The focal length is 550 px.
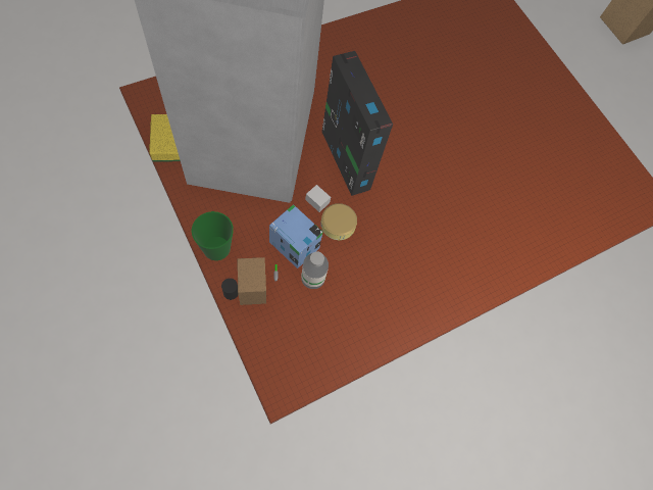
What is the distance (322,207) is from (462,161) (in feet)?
1.321

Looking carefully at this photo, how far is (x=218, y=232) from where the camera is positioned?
1275 millimetres

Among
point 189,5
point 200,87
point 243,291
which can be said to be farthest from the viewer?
point 243,291

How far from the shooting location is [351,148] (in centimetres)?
125.6

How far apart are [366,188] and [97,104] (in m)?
1.311

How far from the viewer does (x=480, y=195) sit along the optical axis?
4.618 ft

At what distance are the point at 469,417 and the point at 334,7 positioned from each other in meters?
1.801

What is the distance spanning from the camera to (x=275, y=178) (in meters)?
1.248

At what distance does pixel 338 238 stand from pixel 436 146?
38.9 centimetres

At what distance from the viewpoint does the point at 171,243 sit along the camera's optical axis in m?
1.948

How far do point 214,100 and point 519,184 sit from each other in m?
0.831

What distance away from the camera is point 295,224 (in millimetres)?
1220

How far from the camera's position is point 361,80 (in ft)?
3.804

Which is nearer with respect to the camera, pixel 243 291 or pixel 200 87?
pixel 200 87

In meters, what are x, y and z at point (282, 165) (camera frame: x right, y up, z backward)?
(-0.096, 0.171, -1.196)

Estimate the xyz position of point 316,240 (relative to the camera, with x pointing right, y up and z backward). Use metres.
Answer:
(-0.021, 0.010, -1.233)

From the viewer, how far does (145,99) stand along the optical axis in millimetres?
1426

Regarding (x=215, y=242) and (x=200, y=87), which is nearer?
(x=200, y=87)

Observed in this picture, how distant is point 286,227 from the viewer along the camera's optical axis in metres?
1.215

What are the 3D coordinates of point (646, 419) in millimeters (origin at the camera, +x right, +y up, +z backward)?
(1096, -596, -1857)

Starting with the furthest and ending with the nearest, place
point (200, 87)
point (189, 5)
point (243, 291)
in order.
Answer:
point (243, 291) > point (200, 87) > point (189, 5)

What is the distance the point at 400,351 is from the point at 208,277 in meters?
0.465
